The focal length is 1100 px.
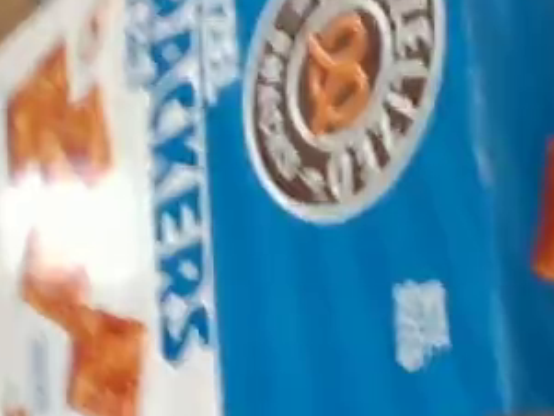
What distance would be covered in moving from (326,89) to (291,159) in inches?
0.60

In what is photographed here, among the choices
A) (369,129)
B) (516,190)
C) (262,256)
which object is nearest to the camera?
(516,190)

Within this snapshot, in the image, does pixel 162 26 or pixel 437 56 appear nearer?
pixel 437 56

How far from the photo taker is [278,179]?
215 mm

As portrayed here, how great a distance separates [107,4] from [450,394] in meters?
0.157

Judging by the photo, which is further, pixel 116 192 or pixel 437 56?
pixel 116 192

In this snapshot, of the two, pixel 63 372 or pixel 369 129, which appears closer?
pixel 369 129

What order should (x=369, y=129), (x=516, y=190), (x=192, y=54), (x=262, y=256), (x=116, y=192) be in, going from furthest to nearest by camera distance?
(x=116, y=192) > (x=192, y=54) > (x=262, y=256) > (x=369, y=129) > (x=516, y=190)

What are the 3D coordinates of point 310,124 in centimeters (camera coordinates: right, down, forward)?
(0.6, -1.6, 21.1)

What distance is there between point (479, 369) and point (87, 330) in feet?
0.438

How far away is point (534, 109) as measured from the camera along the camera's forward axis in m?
0.175

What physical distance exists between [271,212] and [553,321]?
0.227 feet

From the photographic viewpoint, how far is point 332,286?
197 millimetres

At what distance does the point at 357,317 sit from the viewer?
0.623 ft

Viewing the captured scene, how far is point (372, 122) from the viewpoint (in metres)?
0.196

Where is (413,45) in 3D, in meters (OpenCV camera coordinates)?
(0.023, -0.028, 0.190)

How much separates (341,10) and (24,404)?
151 mm

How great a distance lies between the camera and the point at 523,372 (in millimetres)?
160

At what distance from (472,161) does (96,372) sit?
0.129 meters

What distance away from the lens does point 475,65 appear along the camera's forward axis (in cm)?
17.7

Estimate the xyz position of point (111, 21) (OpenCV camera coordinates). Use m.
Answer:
(-0.041, -0.046, 0.282)

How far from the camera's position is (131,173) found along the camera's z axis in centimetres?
26.3

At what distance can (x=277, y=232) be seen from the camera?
0.700 ft
